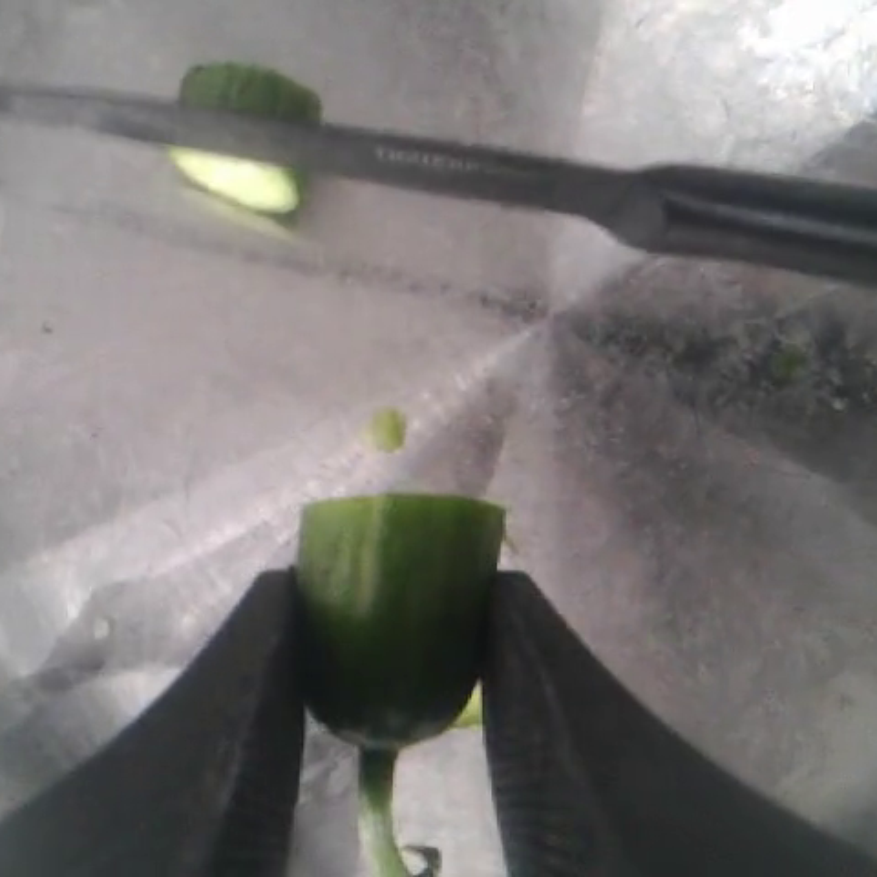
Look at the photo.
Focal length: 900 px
To land the fingertips on the plate at (73, 455), translate the gripper 52 mm left, 11 mm up and 34 mm forward.
Measured from the fingertips, the round cut slice at (245, 183) is 74 mm away.
Measured left/right from the fingertips, the knife at (494, 174) sits 18 mm right.
Along where the gripper points, the separation between its tips and the knife at (494, 174) is 62 mm.
For the arm to point straight at the knife at (494, 174), its up/down shift in the gripper's own frame is 53 mm up.
